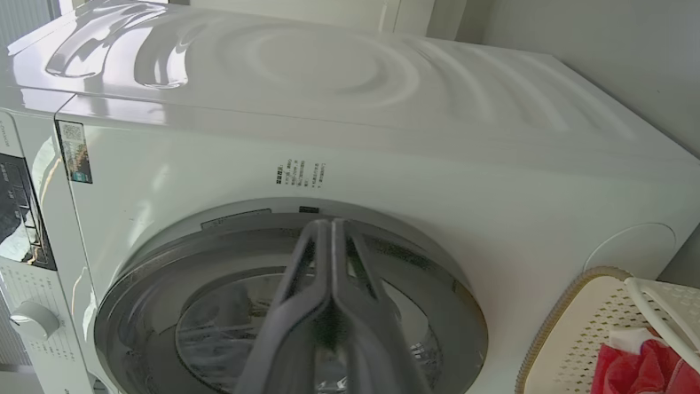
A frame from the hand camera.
| viewer distance to the spot at pixel column 493, row 338 | 0.599 m |
| distance the spot at pixel column 452, row 142 to the spot at pixel column 493, row 338 | 0.289 m |
| the spot at pixel column 16, row 123 distance from lens | 0.385 m |
| the spot at pixel column 695, row 172 distance to camera | 0.510 m |
